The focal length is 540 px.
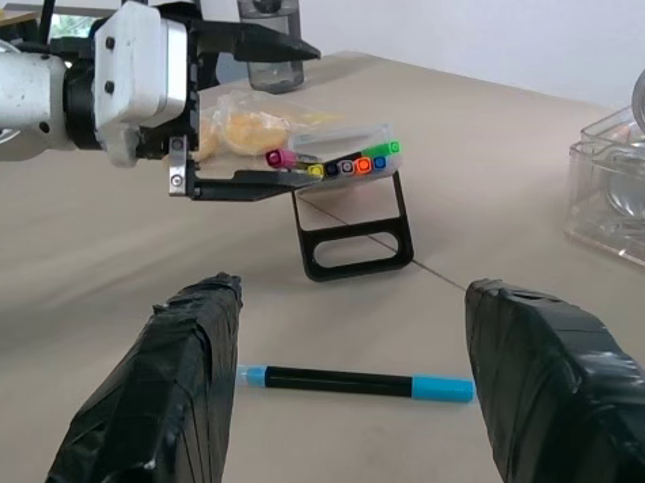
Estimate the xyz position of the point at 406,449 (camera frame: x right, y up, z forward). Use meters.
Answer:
(0.042, -0.102, 0.262)

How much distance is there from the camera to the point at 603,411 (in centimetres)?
6.0

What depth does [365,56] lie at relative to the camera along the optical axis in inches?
35.59

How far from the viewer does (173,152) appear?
0.911 feet

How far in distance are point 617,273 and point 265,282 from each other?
24.1 cm

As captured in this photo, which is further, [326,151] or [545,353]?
[326,151]

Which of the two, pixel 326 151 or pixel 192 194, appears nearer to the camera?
pixel 192 194

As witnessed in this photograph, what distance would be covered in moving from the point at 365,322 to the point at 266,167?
0.811 ft

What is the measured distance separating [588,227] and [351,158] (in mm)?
185

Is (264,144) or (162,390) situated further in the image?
(264,144)

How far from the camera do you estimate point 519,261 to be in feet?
1.269

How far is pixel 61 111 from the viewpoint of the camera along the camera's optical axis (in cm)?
27.1

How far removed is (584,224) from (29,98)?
14.65 inches

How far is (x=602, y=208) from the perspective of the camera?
383 millimetres

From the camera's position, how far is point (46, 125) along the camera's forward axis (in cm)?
26.7

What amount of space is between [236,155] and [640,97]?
362 mm

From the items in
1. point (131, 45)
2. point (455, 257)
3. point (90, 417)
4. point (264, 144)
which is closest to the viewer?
point (90, 417)

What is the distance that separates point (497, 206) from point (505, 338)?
386 millimetres

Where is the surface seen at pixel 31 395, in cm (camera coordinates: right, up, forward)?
(-17.0, -9.1, 30.3)

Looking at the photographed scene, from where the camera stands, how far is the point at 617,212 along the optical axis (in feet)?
1.230

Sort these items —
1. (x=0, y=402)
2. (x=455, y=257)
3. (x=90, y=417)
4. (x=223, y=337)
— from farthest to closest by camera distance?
1. (x=455, y=257)
2. (x=0, y=402)
3. (x=223, y=337)
4. (x=90, y=417)

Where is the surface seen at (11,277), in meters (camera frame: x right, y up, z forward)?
(-0.244, -0.028, 0.407)

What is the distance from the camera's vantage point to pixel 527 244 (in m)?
0.404
